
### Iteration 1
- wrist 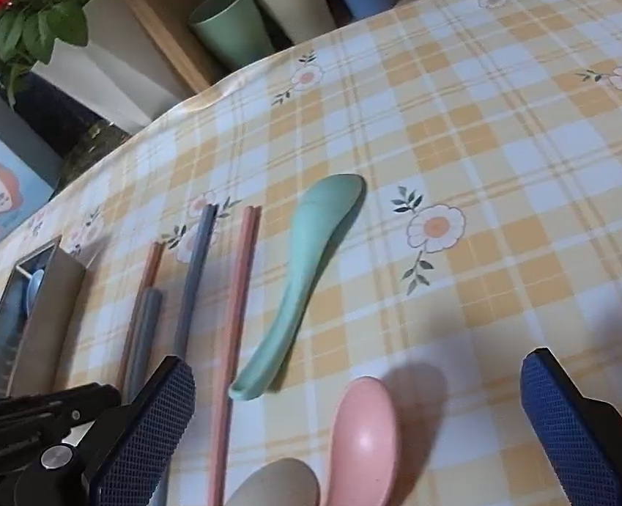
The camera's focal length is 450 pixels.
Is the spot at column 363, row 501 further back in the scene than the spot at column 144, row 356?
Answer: No.

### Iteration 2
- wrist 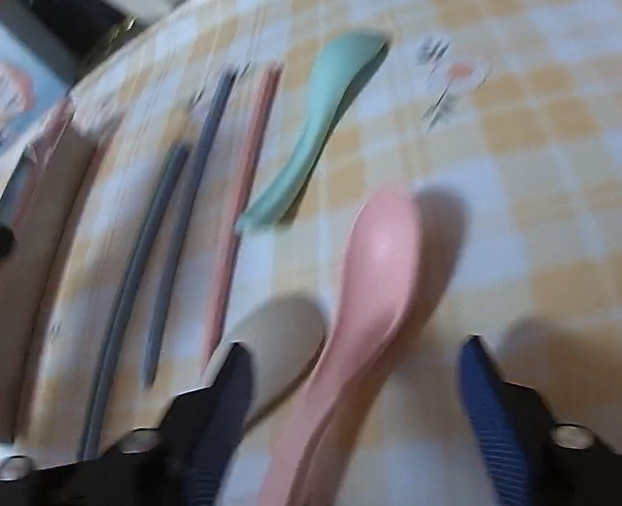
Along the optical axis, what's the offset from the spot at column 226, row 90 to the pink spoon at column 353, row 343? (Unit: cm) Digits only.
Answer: -14.8
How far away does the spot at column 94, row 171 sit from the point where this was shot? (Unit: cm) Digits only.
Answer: 35.1
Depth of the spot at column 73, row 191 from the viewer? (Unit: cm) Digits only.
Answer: 34.3
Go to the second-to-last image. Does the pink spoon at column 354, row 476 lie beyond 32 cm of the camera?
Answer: No.
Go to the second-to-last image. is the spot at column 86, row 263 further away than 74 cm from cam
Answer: No.
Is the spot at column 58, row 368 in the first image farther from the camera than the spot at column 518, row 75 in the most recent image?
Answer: Yes.
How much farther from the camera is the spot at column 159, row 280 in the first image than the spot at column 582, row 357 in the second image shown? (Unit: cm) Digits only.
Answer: 19.4
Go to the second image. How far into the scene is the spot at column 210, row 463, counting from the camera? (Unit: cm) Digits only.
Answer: 8.1
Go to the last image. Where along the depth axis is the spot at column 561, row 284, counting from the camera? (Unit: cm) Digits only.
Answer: 13.5
